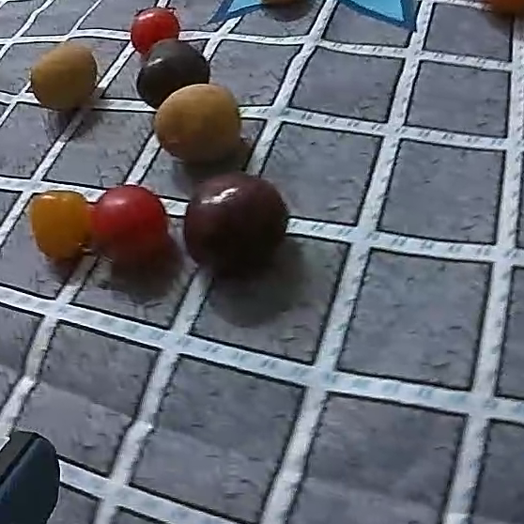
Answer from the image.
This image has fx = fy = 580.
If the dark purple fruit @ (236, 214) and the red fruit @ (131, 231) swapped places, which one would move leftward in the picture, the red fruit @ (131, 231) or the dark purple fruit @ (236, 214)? the dark purple fruit
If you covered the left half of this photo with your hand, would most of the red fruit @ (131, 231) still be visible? no
